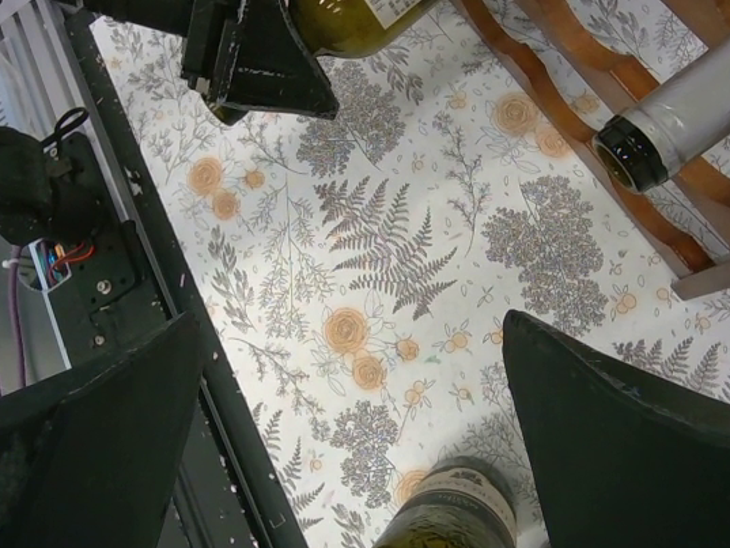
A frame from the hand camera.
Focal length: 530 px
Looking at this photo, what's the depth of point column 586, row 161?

0.423 m

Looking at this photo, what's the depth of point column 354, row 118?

0.496 m

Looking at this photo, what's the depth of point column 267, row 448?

0.477 m

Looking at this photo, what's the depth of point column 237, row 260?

0.509 m

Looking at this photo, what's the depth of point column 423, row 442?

0.439 m

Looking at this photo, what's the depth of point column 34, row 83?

0.618 m

